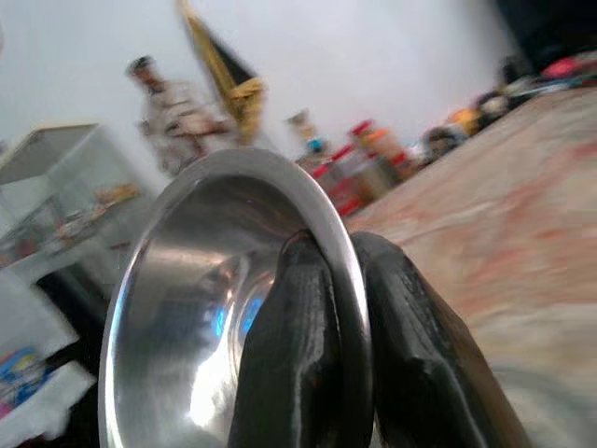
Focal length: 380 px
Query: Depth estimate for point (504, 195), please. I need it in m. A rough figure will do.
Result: About 0.57 m.
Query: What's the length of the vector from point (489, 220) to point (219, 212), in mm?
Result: About 493 mm.
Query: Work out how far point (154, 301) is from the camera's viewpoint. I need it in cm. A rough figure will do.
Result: About 15 cm.
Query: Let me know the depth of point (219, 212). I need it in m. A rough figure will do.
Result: About 0.14 m.
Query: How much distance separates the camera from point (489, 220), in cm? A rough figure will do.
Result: About 53 cm.
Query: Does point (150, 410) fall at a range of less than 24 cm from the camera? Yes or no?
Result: Yes.
